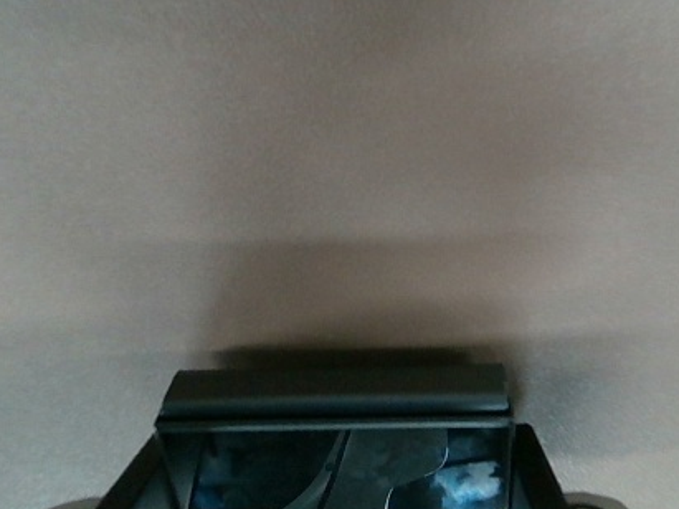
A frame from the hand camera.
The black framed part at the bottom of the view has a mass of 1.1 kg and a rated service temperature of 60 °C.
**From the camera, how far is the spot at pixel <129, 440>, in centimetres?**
Looks like 16.9 cm.

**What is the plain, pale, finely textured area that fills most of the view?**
A plain flat surface

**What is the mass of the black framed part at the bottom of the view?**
The mass of the black framed part is 1.1 kg.

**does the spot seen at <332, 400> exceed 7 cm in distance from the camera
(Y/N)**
Y

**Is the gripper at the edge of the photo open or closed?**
Cannot be clearly determined

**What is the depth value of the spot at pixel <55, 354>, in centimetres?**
The depth is 15.6 cm.

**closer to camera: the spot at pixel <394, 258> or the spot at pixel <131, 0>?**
The closer one is the spot at pixel <131, 0>.

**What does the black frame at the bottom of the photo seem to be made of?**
It seems to be made of plastic.

